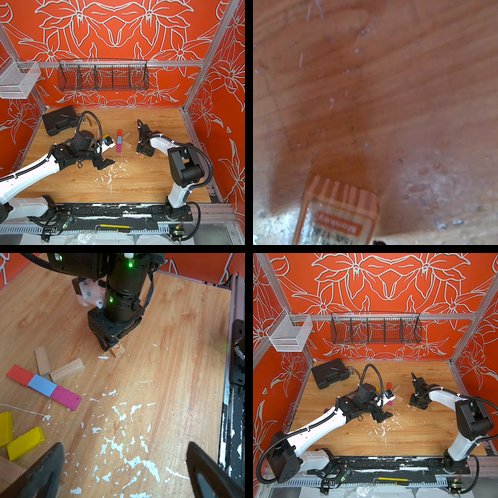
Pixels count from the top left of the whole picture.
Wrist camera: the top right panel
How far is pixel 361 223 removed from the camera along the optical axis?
0.09 metres

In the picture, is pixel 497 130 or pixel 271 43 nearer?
pixel 271 43

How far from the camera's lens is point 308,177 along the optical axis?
9.9 cm

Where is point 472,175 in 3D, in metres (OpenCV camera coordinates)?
(0.037, 0.020, 0.107)

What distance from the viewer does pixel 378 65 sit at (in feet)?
0.30

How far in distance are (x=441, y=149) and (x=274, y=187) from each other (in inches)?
2.90

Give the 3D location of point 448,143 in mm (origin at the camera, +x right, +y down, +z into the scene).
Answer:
(27, 8, 103)

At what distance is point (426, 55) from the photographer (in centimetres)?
9.3

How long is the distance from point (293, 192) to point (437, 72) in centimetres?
7.6

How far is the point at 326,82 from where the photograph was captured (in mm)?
90

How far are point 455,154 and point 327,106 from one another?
0.180 ft

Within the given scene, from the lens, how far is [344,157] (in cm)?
9.9

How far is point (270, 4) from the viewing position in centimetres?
8.0

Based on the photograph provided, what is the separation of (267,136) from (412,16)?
0.235 ft

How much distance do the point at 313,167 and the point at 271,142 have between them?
0.02 meters

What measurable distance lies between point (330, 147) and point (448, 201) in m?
0.05

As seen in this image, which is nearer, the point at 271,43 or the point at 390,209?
the point at 271,43

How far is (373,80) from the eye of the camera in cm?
9.2

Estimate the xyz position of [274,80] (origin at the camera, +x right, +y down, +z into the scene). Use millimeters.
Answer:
(-41, -16, 87)

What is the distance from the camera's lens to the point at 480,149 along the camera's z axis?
0.10 m
